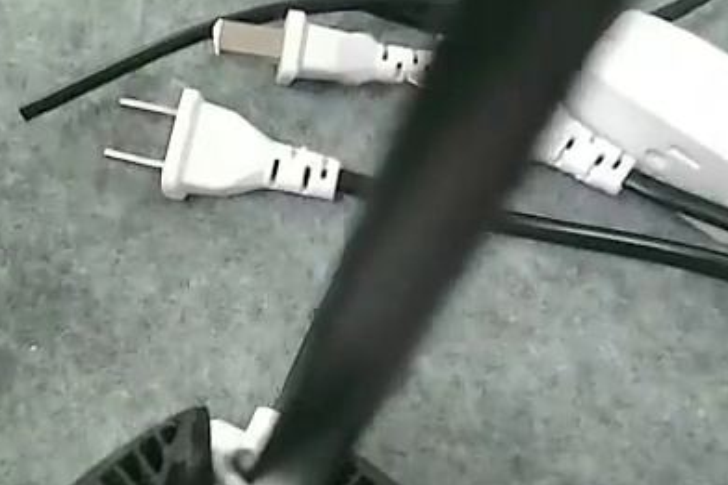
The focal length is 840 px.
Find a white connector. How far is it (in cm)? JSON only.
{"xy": [216, 158], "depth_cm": 18.0}
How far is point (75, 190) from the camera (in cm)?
19.1
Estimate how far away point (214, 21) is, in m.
0.192
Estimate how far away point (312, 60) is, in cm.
18.0
